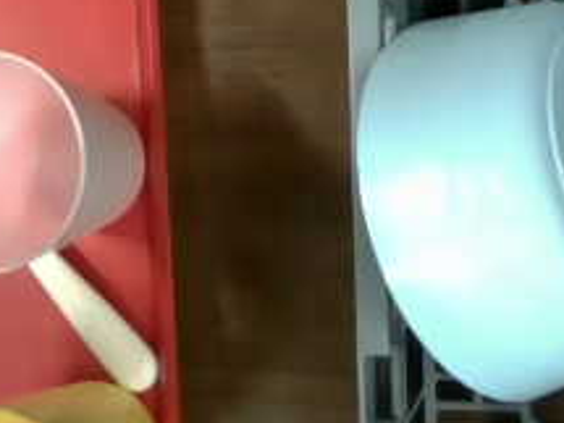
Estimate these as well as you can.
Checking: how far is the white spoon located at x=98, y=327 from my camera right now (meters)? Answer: Roughly 0.370 meters from the viewpoint.
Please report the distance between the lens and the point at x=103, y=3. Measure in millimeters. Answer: It's roughly 370 millimeters from the lens.
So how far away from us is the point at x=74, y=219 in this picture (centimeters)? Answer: 29.9 centimeters or so.
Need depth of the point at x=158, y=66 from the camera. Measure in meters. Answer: Depth: 0.356 meters.
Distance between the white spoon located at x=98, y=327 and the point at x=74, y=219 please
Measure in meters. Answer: Around 0.084 meters, point to point.
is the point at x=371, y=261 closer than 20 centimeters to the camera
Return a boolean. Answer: false
